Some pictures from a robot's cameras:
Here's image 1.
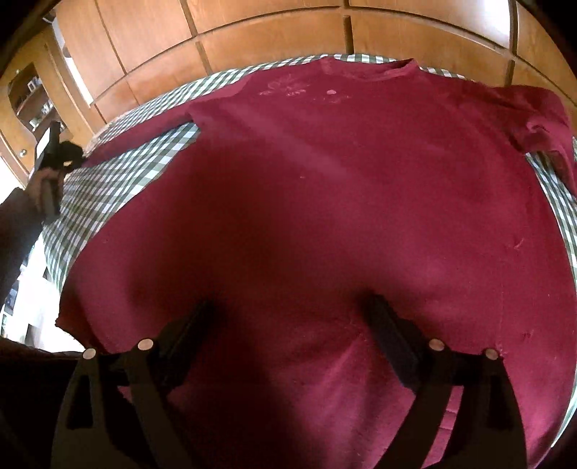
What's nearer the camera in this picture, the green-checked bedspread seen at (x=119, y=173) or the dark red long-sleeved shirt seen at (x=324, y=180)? dark red long-sleeved shirt
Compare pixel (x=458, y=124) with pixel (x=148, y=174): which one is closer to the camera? pixel (x=458, y=124)
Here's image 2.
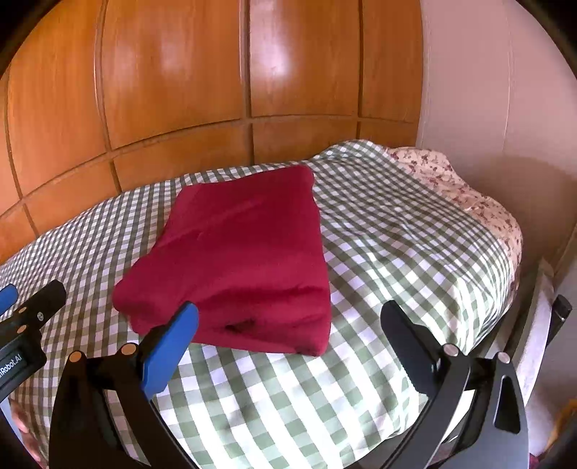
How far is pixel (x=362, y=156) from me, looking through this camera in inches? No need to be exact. 24
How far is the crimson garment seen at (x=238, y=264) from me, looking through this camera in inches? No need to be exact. 8
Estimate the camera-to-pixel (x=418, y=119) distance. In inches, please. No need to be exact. 30
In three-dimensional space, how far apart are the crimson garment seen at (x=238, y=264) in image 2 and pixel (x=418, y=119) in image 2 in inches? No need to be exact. 40
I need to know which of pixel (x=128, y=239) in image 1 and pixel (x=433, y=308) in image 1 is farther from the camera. pixel (x=128, y=239) in image 1
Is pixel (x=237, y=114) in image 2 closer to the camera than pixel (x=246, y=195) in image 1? No.
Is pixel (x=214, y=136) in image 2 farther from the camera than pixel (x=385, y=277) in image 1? Yes.
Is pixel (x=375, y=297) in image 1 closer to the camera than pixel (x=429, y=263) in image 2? Yes.
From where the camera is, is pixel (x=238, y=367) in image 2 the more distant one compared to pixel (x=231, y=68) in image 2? No.
